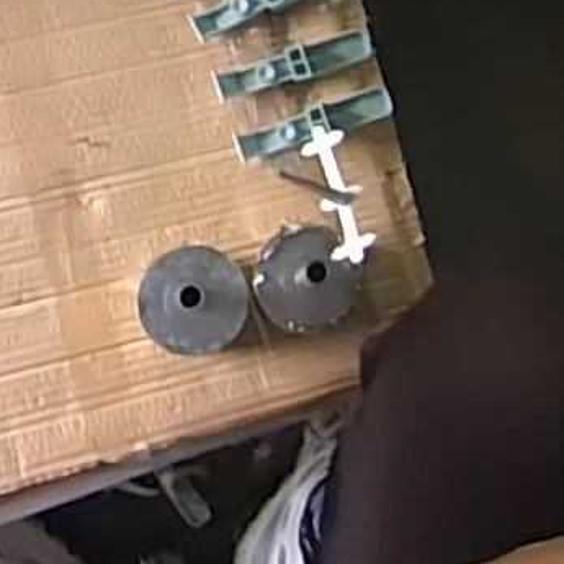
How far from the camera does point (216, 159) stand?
2.011 feet

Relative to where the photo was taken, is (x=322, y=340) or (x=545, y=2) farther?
(x=545, y=2)

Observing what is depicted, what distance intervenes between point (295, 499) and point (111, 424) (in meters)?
0.300

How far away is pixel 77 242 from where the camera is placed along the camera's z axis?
0.605 metres

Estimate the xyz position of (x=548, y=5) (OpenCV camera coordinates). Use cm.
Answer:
(26.9, -27.8, 95.0)

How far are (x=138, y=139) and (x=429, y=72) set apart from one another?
55.0 centimetres

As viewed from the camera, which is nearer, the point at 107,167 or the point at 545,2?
the point at 107,167

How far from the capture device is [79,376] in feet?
1.980

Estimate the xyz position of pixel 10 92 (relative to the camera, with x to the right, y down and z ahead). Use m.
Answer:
(-0.166, -0.116, 0.599)

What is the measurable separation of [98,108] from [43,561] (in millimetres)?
427

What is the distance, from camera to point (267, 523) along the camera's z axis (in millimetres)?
891

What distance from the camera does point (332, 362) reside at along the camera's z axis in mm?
611

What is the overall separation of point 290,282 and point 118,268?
0.370 ft

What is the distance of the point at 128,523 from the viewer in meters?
0.896

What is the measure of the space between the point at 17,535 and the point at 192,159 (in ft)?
1.311

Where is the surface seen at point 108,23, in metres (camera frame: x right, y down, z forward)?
(-0.109, -0.162, 0.606)

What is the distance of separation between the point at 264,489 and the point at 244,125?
1.390 feet

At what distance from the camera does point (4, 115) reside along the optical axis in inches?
23.55

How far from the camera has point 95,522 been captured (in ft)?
2.917

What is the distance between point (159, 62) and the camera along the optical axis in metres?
0.609
